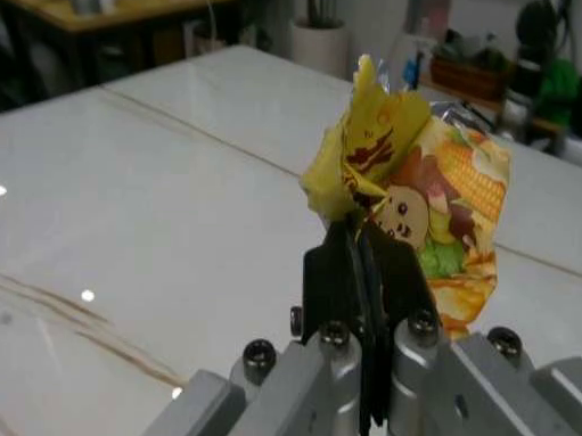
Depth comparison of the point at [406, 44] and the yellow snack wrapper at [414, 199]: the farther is the point at [406, 44].
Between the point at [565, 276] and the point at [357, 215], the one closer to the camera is the point at [357, 215].
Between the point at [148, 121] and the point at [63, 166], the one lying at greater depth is the point at [148, 121].
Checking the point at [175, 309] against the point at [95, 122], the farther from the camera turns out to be the point at [95, 122].
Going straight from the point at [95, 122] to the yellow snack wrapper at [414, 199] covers 57.7 cm.
